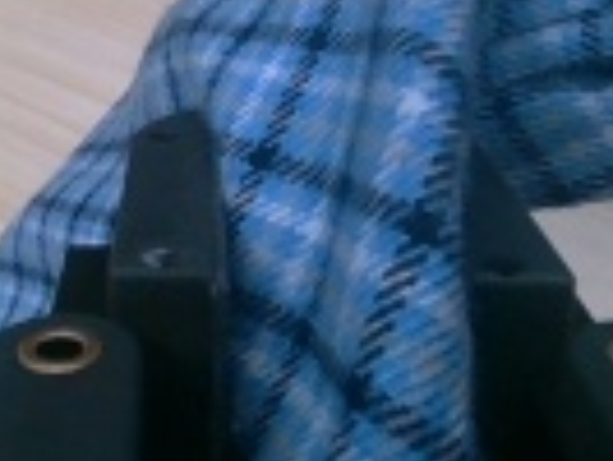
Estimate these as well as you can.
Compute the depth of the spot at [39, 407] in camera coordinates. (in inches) 2.5 inches or so.
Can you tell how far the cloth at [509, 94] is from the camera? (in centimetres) 11.6 centimetres or so.
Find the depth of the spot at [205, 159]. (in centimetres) 9.2 centimetres, roughly.
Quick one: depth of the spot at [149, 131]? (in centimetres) The spot at [149, 131] sits about 9.9 centimetres away.
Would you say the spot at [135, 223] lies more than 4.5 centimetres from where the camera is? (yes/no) yes
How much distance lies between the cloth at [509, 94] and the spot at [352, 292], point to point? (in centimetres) It's about 5.0 centimetres.
